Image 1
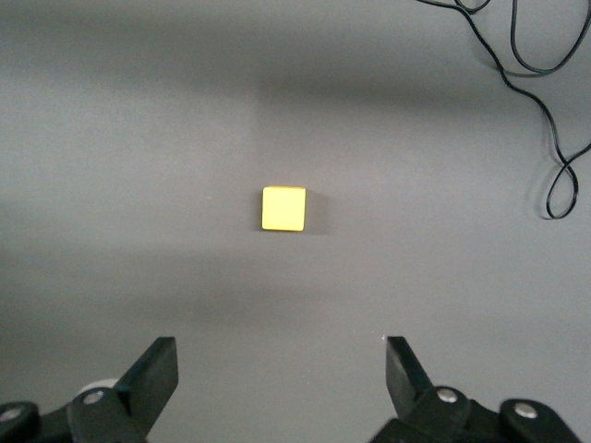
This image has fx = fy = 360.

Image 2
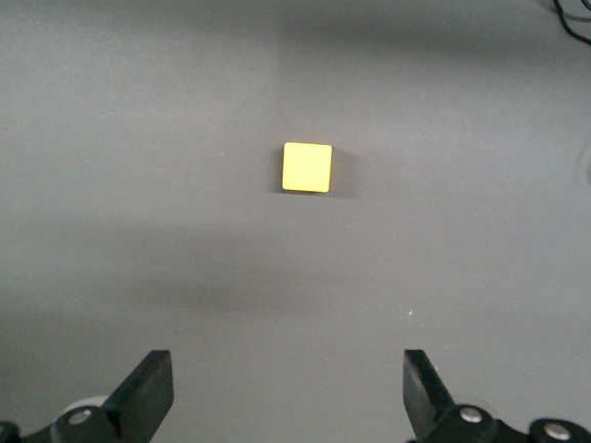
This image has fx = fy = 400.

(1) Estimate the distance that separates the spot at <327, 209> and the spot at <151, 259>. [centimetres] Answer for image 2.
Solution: approx 23.6 centimeters
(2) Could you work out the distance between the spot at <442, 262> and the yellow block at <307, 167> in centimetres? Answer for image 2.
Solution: Approximately 21.1 centimeters.
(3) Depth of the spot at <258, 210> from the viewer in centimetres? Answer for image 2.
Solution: Depth: 49.0 centimeters.
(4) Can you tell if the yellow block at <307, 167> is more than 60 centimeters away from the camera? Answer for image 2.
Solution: no
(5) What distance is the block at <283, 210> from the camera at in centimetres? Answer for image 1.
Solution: It's 43.5 centimeters away.
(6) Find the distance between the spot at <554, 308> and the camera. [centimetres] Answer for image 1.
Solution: That's 48.8 centimeters.
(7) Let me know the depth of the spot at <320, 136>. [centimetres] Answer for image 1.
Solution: Estimated at 46.7 centimeters.
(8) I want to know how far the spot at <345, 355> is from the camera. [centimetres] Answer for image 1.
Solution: Somewhere near 50.5 centimeters.
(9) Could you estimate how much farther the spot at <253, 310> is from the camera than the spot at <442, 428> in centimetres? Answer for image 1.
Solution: That's about 41.0 centimeters.
